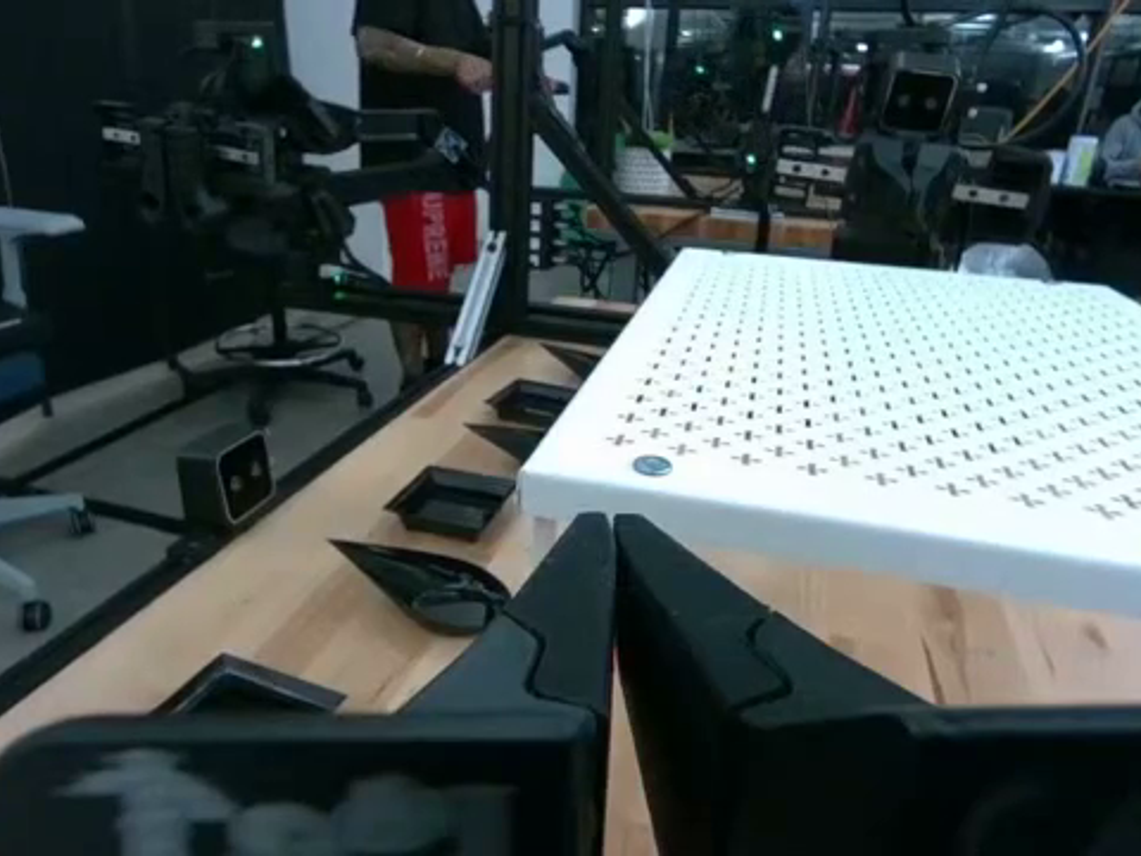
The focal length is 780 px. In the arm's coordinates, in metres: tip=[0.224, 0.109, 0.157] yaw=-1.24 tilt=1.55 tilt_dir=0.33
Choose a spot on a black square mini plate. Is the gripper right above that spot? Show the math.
Black square mini plate: at (450, 502)
Going straight down, the gripper lands at: (626, 695)
Error right in the image ≈ -0.075 m
Error up in the image ≈ 0.314 m
Image right, in the arm's axes = (cos(yaw), sin(yaw)) = (cos(-1.24), sin(-1.24)) = (0.325, -0.946)
Image up, in the arm's axes = (-sin(yaw), cos(yaw)) = (0.946, 0.325)
Move = error right × image right + error up × image up = -0.075 × (0.325, -0.946) + 0.314 × (0.946, 0.325) = (0.273, 0.173) m
Target = tip + move = (0.224, 0.109) + (0.273, 0.173) = (0.497, 0.282) m
Distance to move = √(0.273² + 0.173²) = 0.323 m
Lined up (within 0.02 m)? 0.323 ≥ 0.02, so no
